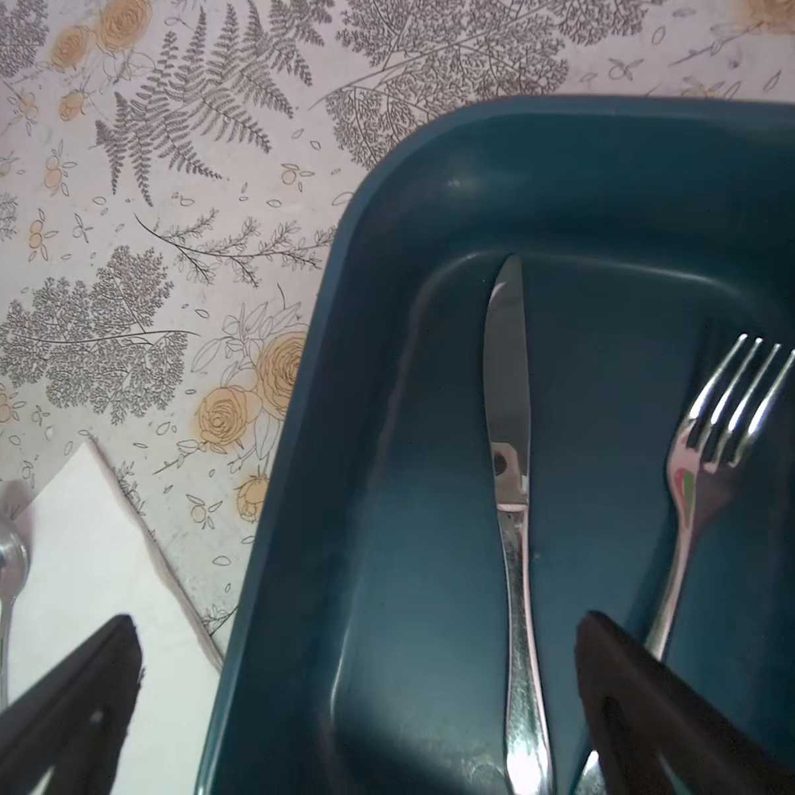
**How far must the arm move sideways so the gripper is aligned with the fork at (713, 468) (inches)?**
right 4.9 in

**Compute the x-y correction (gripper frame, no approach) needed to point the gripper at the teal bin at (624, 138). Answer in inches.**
right 3.0 in, up 3.5 in

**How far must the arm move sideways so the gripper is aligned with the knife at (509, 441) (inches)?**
right 2.4 in

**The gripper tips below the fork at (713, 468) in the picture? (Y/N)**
Y

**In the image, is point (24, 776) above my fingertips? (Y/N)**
N

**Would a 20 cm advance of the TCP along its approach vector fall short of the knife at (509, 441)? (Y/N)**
N

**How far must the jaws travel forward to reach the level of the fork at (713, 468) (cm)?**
6.3 cm

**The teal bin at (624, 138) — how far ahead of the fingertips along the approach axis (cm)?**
7.8 cm

